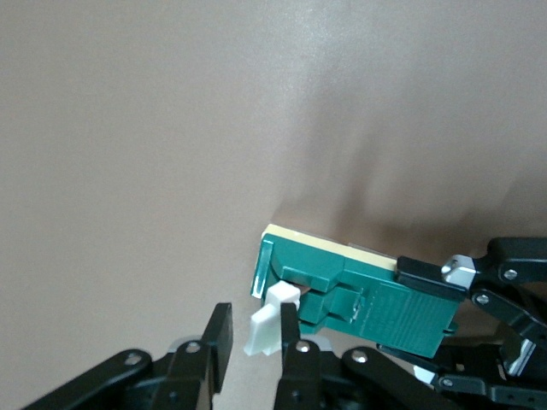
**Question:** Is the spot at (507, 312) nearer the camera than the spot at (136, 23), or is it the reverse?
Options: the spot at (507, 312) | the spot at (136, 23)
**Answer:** the spot at (507, 312)

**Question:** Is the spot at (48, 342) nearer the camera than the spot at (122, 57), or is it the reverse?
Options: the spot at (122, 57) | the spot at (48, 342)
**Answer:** the spot at (122, 57)

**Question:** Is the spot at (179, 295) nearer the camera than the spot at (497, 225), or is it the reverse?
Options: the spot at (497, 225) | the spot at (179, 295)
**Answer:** the spot at (497, 225)

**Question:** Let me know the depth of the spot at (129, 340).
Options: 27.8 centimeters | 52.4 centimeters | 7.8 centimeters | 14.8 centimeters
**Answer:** 27.8 centimeters

